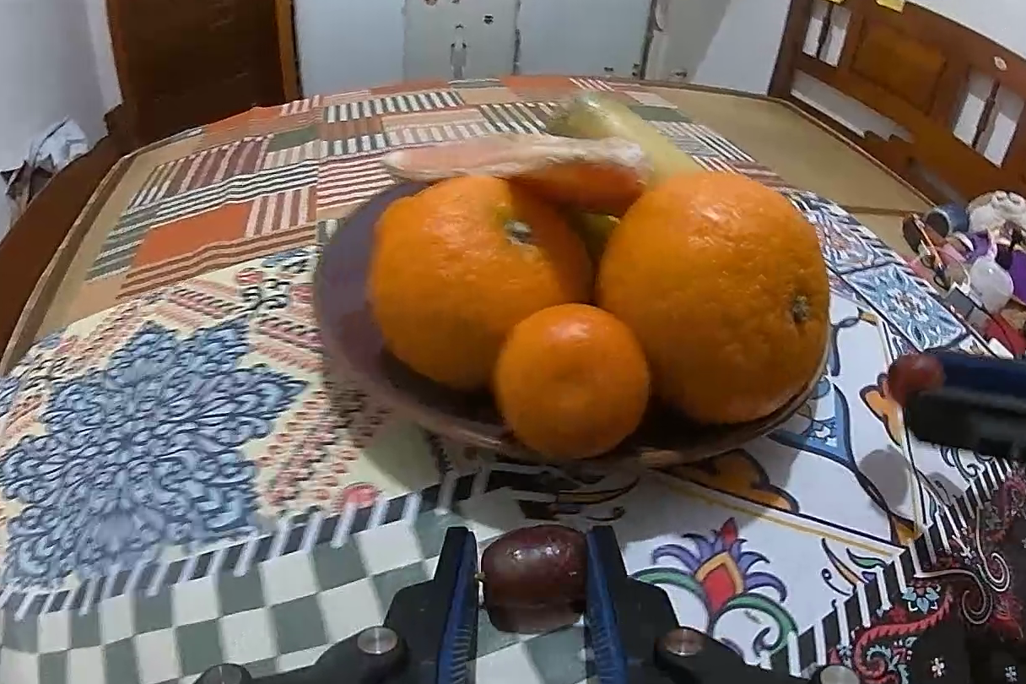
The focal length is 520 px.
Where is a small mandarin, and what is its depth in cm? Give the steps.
Location: (571, 378)
Edges: (498, 410), (645, 354)
Apparent size = sqrt((645 - 498)^2 + (410 - 354)^2) = 157 px
Actual size: about 3.4 cm
Depth = focal length * actual size / apparent size = 520 * 3.4 / 157 = 11.3 cm
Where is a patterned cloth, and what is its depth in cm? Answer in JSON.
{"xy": [137, 442], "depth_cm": 14.7}
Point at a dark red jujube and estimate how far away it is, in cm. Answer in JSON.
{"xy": [532, 563], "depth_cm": 11.3}
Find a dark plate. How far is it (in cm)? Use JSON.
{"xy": [356, 339], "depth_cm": 15.3}
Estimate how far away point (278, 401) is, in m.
0.164
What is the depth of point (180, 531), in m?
0.127
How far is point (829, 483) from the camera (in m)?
0.151
